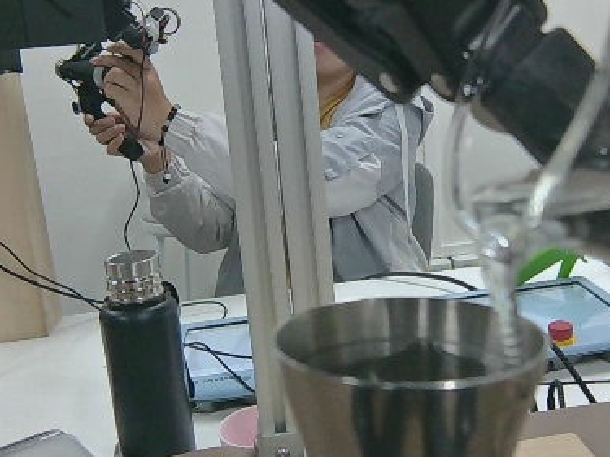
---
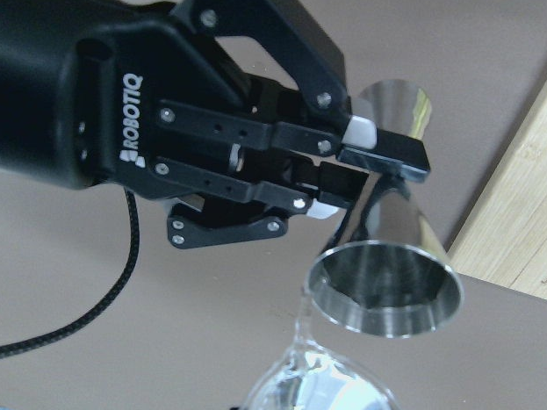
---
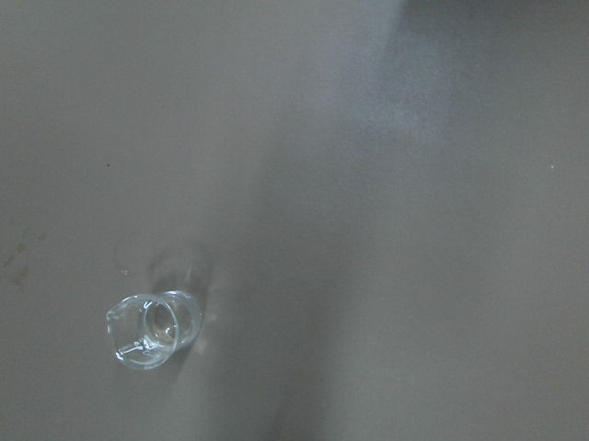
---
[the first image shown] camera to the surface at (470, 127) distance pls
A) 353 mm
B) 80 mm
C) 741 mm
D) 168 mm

D

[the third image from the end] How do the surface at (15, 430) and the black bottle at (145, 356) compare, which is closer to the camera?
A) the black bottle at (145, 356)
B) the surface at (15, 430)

A

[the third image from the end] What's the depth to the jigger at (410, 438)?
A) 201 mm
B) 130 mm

B

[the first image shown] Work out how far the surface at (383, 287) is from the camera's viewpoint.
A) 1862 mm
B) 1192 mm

B

